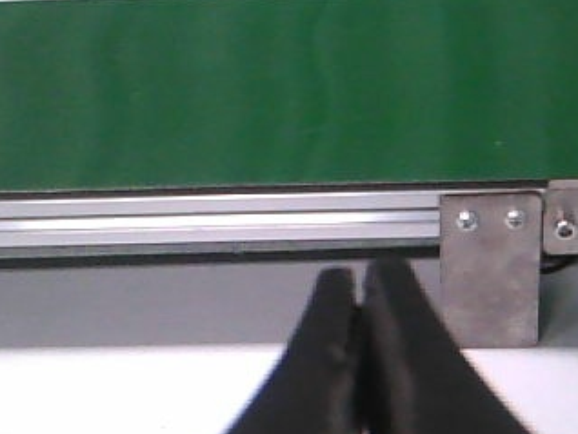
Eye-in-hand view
[request] Is a finger opening of 8.1 cm wide enough for the metal bracket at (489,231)? Yes or no?
[reply] Yes.
[request] Picture the camera frozen in place: which way must the metal bracket move to reach the horizontal centre of the image?
[reply] left
